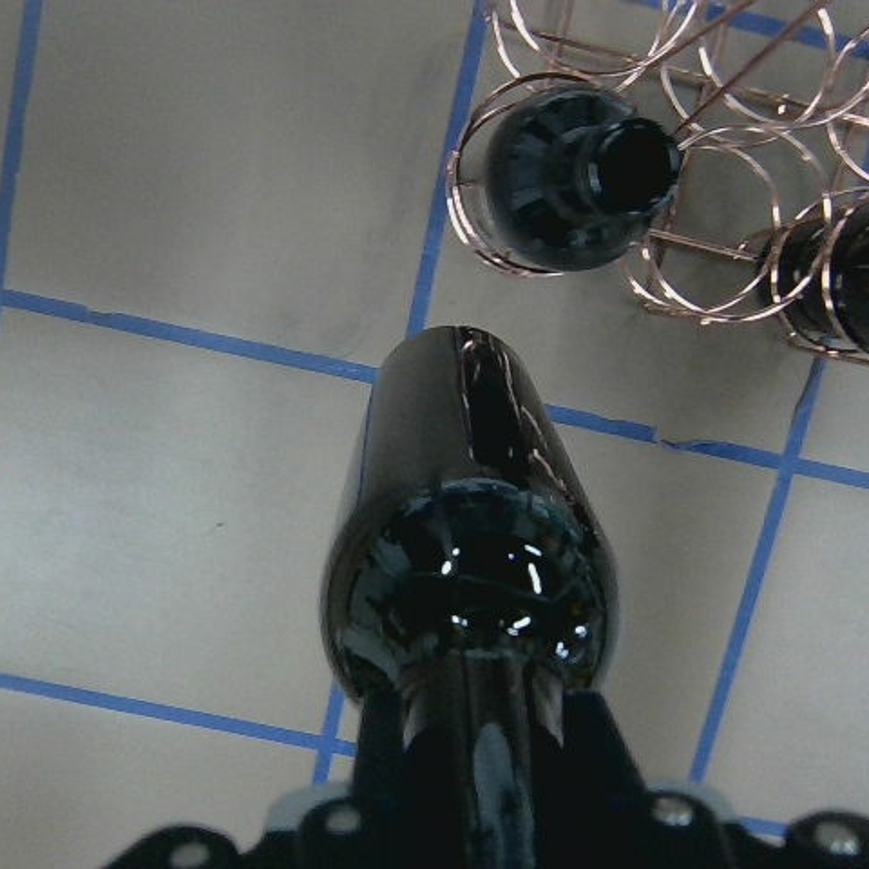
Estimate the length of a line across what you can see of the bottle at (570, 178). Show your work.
Real size ≈ 6.9 cm
Opposite edges: (512, 253), (629, 105)
Size in the image = √((629 − 512)² + (253 − 105)²) = 189 px
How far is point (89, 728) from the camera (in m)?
0.532
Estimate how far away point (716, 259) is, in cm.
48.3
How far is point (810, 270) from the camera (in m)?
0.378
